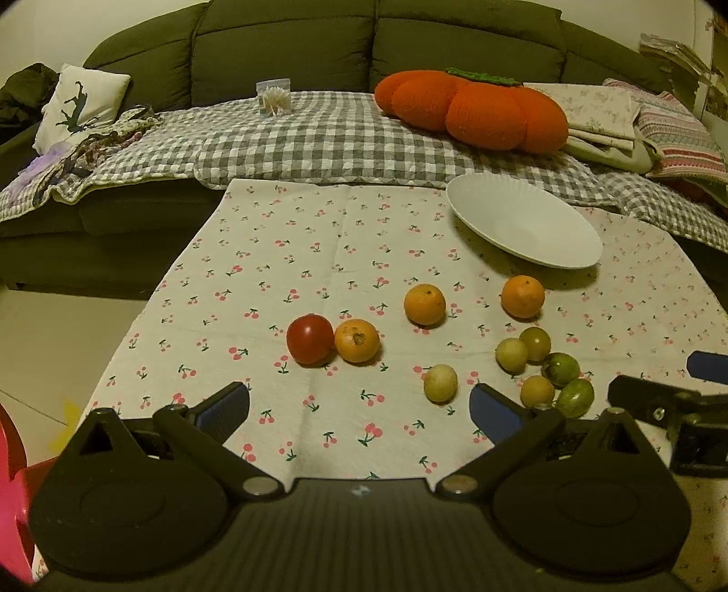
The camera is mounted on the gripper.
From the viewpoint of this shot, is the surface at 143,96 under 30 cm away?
Nope
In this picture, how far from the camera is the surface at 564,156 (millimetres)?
Roughly 536 mm
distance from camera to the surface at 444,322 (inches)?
Roughly 11.5 in
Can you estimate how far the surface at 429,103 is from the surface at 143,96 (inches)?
Roughly 37.4 in
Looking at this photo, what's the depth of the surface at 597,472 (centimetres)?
Roughly 5.3 cm
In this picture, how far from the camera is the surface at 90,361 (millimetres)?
Roughly 594 mm
